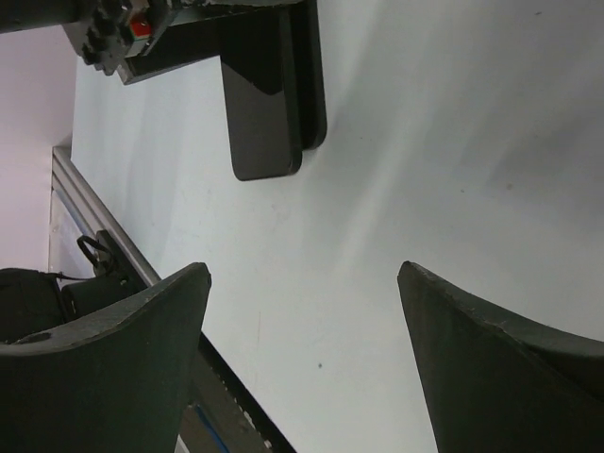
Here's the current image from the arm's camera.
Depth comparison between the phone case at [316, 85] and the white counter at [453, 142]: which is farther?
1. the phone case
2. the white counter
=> 1
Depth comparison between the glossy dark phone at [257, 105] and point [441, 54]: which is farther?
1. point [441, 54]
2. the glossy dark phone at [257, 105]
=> 2
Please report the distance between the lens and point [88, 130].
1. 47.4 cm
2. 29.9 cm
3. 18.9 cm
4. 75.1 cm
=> 1
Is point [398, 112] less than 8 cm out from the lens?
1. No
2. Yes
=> 1
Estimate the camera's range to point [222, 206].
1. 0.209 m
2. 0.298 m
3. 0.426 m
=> 2
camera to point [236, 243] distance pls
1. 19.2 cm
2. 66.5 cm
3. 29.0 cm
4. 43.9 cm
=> 3
